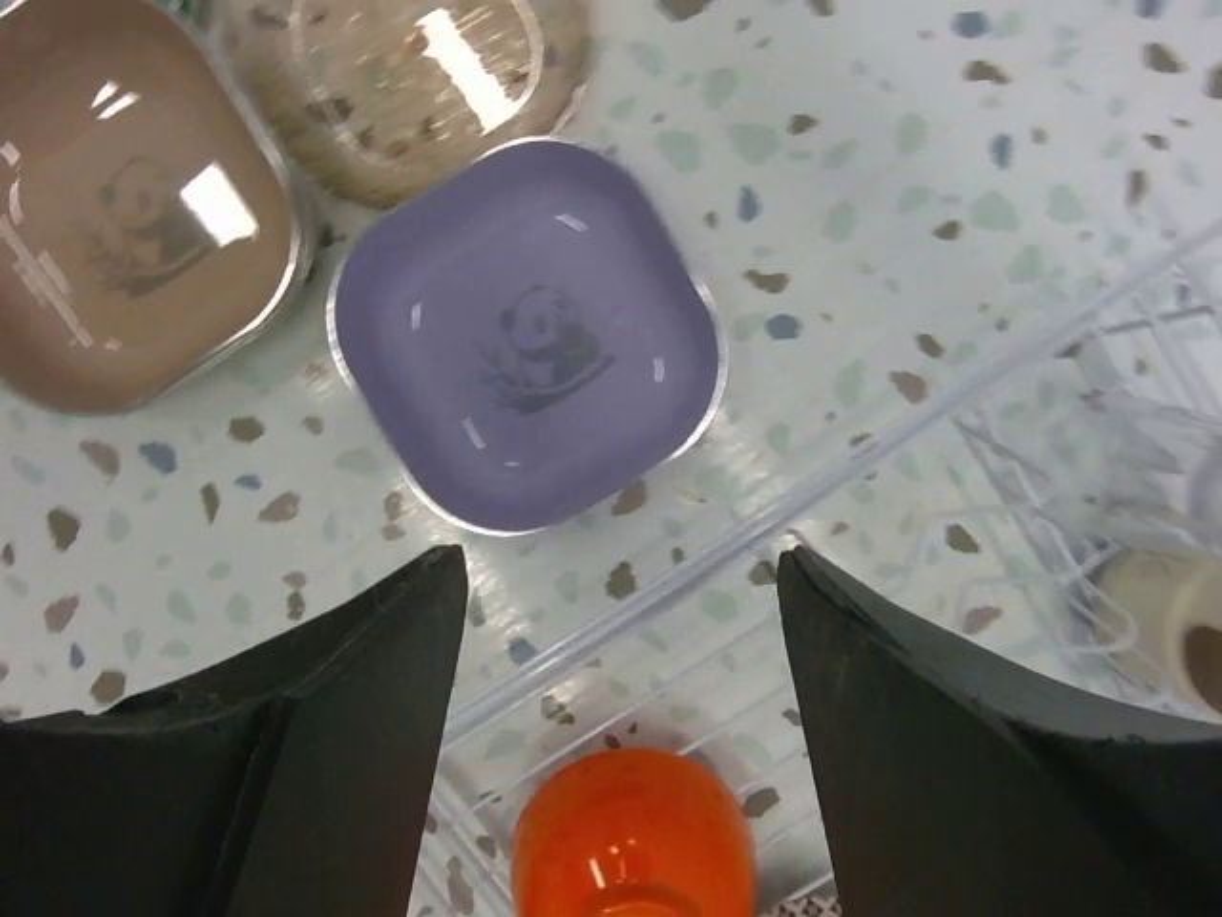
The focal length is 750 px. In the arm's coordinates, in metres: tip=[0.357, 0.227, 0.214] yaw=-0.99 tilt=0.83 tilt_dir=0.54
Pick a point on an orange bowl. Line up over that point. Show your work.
Orange bowl: pixel (634, 831)
Spot straight below the gripper: (608, 493)
Gap right in the picture ≈ 0.010 m
Gap up in the picture ≈ -0.133 m
Picture right, in the arm's axes = (cos(yaw), sin(yaw)) = (cos(-0.99), sin(-0.99)) = (0.549, -0.836)
Picture up, in the arm's axes = (-sin(yaw), cos(yaw)) = (0.836, 0.549)
Move = gap right · picture right + gap up · picture up = 0.010 · (0.549, -0.836) + (-0.133) · (0.836, 0.549) = (-0.106, -0.081) m
New position = tip + move = (0.357, 0.227) + (-0.106, -0.081) = (0.251, 0.146) m
Length of the move = √((-0.106)² + (-0.081)²) = 0.133 m
Lined up to begin with (within 0.02 m)? 0.133 ≥ 0.02, so no
